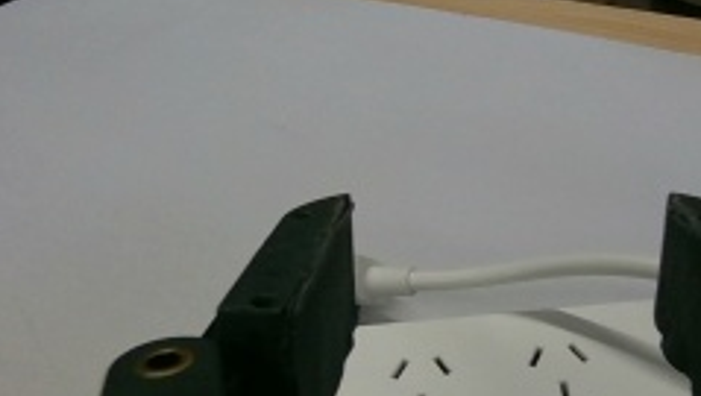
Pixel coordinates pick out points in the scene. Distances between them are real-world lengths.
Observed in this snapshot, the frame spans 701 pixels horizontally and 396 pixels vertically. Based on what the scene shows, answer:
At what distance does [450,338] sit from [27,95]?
14.57 inches

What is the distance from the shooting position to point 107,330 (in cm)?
27.6

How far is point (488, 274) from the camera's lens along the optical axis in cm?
21.1

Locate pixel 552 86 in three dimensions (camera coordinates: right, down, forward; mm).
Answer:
(120, -66, 365)

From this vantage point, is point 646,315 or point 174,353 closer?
point 174,353

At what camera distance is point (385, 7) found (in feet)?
1.609

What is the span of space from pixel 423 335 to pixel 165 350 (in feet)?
0.489

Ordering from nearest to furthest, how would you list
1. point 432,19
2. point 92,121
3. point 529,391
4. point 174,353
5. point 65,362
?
point 174,353
point 529,391
point 65,362
point 92,121
point 432,19

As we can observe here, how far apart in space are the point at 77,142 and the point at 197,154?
0.081 m

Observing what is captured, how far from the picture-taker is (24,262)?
32.1 centimetres

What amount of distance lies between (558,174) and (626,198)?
35 mm

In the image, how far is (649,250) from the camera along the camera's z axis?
252 mm

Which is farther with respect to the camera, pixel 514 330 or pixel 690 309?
pixel 514 330

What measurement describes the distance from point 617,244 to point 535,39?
20.0 cm

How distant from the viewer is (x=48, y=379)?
26.2cm

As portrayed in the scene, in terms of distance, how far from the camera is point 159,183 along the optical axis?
0.353 metres

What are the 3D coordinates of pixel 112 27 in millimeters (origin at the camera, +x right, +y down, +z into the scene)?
(-184, -135, 540)

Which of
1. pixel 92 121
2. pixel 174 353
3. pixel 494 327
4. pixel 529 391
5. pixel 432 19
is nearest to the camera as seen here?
pixel 174 353

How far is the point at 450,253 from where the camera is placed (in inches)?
10.75

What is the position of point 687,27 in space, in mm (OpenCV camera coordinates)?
(243, -123, 427)

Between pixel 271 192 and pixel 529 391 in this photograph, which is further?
pixel 271 192

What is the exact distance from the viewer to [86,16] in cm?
56.8
